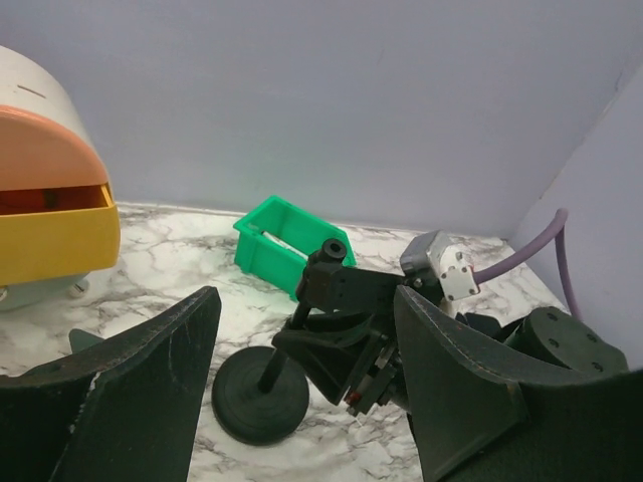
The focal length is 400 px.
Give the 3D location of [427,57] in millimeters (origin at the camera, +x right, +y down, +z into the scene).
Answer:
(168, -308, 640)

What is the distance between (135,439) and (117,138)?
621 mm

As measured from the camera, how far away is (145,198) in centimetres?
67.6

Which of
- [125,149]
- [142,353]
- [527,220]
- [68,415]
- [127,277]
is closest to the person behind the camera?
[68,415]

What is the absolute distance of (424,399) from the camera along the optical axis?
0.108 m

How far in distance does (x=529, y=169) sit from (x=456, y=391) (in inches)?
36.31

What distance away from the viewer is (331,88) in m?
0.633

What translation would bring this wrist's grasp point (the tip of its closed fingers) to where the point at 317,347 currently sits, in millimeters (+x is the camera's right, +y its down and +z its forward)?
(1, 65, 174)

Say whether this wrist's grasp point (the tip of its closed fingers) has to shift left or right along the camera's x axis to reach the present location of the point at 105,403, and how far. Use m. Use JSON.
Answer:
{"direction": "left", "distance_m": 0.033}

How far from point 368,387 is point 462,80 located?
1.952 feet

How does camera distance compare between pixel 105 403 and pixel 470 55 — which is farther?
pixel 470 55

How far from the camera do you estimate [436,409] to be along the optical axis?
3.82 inches

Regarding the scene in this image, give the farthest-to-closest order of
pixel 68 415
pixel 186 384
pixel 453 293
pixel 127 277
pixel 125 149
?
pixel 125 149, pixel 127 277, pixel 453 293, pixel 186 384, pixel 68 415

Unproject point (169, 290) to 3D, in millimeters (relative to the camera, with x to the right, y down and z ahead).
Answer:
(-217, 62, 546)

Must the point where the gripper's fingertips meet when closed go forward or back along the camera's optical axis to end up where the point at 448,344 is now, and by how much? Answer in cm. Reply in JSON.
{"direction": "back", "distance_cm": 5.9}

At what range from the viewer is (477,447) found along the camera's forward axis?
2.83 inches

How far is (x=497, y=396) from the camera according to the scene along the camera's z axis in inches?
2.50

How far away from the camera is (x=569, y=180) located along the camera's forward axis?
0.880 m

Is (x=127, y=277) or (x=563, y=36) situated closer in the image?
(x=127, y=277)

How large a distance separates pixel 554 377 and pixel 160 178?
2.252 ft

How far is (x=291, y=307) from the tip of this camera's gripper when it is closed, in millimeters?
453

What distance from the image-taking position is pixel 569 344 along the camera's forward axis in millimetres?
234

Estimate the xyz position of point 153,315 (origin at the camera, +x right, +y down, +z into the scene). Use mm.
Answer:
(-222, 91, 508)

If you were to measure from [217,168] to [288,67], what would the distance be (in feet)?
0.671

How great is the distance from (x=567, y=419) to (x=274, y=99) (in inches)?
25.01

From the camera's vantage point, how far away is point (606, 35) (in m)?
0.699

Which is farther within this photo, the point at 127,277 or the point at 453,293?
the point at 127,277
